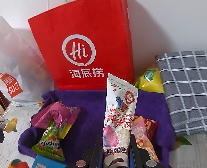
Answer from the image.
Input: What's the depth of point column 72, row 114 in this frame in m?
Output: 0.319 m.
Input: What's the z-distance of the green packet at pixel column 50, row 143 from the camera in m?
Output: 0.242 m.
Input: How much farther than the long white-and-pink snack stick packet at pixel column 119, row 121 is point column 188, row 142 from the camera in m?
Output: 0.112 m.
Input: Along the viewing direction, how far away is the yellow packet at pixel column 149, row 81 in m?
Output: 0.334 m.
